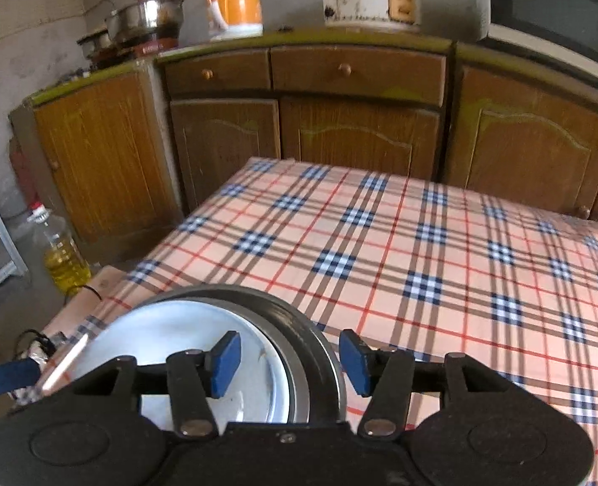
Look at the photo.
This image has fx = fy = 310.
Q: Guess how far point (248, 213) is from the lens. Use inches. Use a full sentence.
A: Relative to the camera, point (248, 213) sits at a depth of 17.1 inches.
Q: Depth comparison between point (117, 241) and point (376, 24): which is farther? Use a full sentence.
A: Of point (117, 241) and point (376, 24), the more distant from the viewpoint is point (117, 241).
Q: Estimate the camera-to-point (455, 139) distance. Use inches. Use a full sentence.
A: From where the picture was taken, point (455, 139) is about 22.5 inches away.
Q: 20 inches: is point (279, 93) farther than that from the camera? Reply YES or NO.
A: YES
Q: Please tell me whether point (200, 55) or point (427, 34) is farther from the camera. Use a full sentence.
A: Checking point (200, 55) against point (427, 34), the farther from the camera turns out to be point (427, 34).
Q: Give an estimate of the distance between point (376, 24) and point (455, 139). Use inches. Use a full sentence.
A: Going straight from point (376, 24) to point (455, 139) covers 13.7 inches.
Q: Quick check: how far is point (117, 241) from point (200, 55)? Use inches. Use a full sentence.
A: distance from point (117, 241) to point (200, 55) is roughly 28.3 inches
